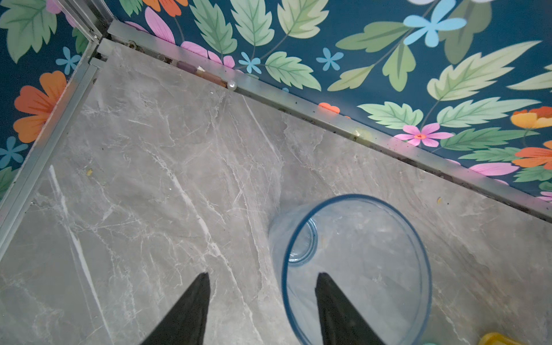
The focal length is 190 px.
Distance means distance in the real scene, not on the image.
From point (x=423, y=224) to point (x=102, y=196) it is 15.8 inches.
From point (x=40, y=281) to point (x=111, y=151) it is 5.6 inches.
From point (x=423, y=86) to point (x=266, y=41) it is 6.8 inches.
